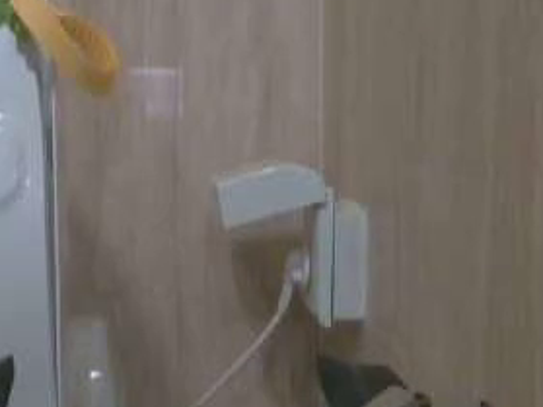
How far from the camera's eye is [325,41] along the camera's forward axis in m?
0.638

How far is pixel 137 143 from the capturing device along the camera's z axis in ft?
2.047

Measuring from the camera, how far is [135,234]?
0.625 meters

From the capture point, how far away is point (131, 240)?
0.626m

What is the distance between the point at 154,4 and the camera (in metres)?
0.594

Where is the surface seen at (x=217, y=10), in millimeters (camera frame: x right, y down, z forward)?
(-55, -141, 613)

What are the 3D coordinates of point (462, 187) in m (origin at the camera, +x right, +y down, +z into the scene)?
(0.145, -0.010, 0.535)

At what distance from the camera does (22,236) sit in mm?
407

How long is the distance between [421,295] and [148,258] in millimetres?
252

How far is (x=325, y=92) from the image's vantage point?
0.643 meters

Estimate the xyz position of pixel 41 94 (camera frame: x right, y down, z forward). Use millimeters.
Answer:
(-161, -58, 423)

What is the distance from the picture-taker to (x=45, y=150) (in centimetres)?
41.7

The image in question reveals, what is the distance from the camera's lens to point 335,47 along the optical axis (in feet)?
2.085
